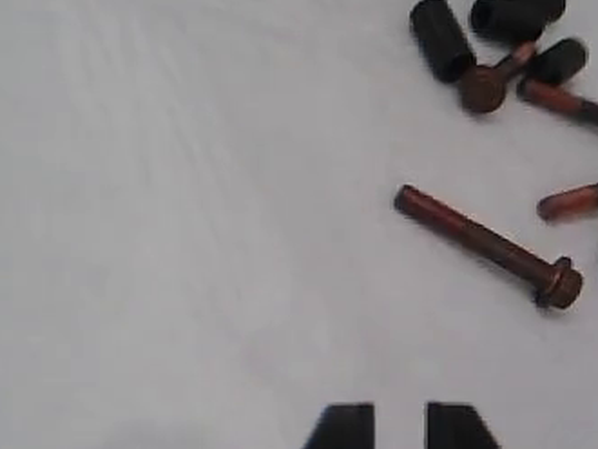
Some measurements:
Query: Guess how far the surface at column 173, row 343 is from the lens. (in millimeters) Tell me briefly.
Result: The range from the camera to the surface at column 173, row 343 is 233mm.
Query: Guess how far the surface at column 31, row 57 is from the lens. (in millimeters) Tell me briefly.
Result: The range from the camera to the surface at column 31, row 57 is 272mm.
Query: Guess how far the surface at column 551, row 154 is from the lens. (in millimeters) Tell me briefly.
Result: The range from the camera to the surface at column 551, row 154 is 372mm.
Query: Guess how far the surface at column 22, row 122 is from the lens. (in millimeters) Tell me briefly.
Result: The range from the camera to the surface at column 22, row 122 is 255mm.
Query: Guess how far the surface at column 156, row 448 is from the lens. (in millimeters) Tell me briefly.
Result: The range from the camera to the surface at column 156, row 448 is 214mm.
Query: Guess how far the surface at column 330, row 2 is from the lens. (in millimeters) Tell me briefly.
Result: The range from the camera to the surface at column 330, row 2 is 361mm.
